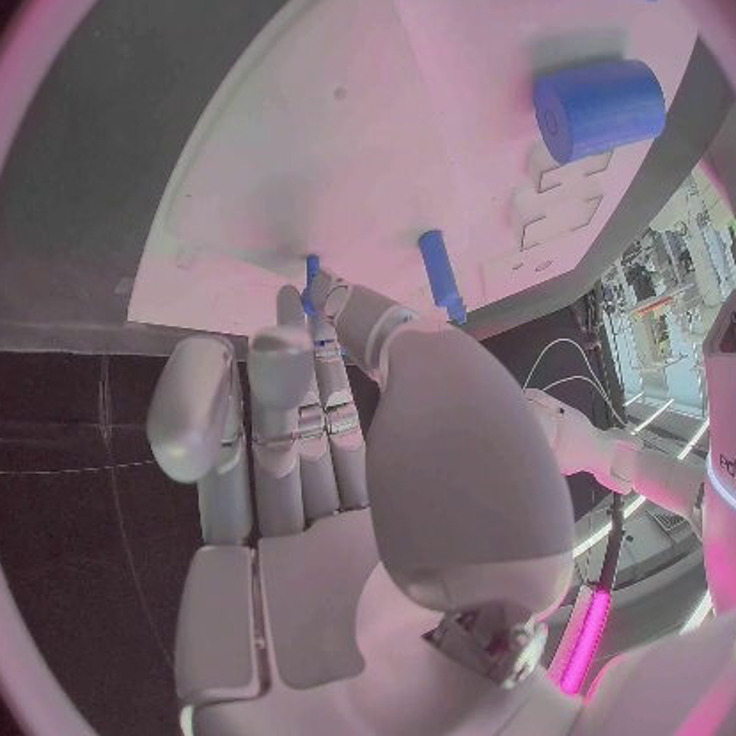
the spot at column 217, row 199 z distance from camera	8.6 centimeters
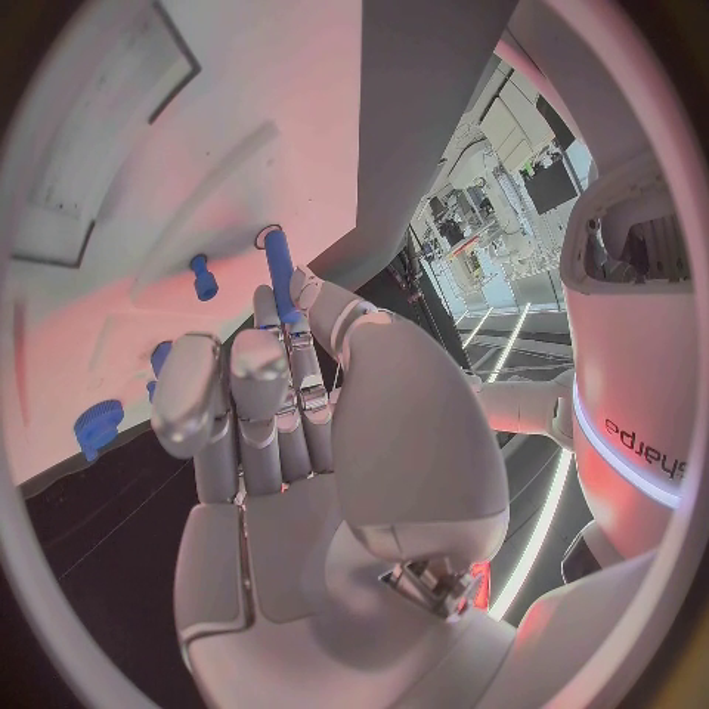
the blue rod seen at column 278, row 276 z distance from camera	12.0 centimeters
